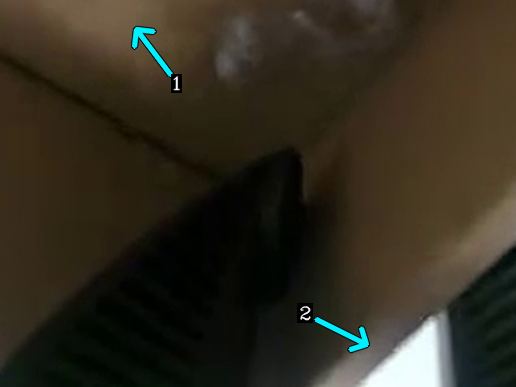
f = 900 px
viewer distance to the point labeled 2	0.10 metres
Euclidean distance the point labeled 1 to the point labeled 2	0.06 metres
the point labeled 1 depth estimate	0.14 metres
